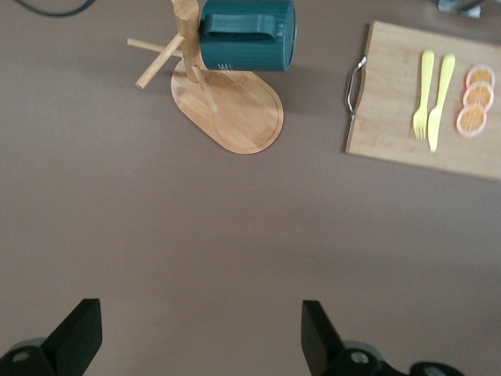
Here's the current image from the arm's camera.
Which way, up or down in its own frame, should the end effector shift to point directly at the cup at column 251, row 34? up
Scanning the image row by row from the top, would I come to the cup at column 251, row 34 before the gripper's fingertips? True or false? true
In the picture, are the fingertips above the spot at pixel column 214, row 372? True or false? true
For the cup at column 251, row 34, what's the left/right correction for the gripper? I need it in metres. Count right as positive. +0.041
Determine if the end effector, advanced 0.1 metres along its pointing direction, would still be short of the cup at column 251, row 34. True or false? true
